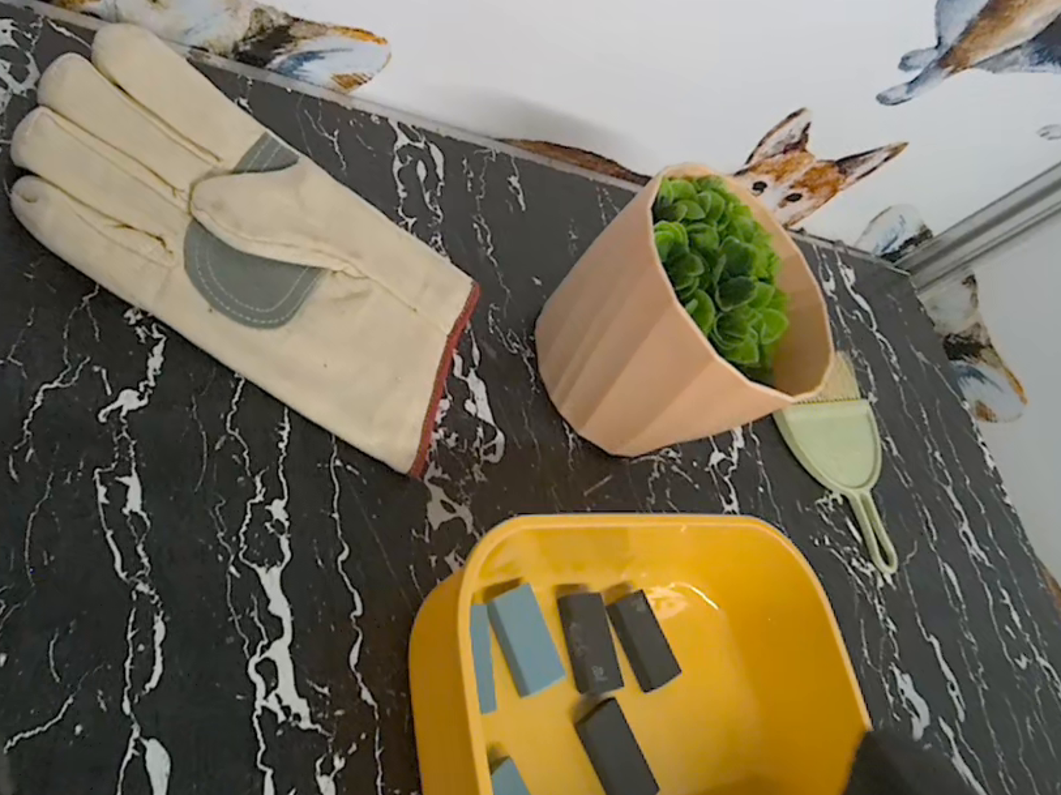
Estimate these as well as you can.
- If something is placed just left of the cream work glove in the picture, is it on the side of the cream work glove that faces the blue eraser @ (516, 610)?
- no
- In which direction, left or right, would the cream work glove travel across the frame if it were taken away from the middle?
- left
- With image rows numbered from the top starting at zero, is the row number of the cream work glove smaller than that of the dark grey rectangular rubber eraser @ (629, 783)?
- yes
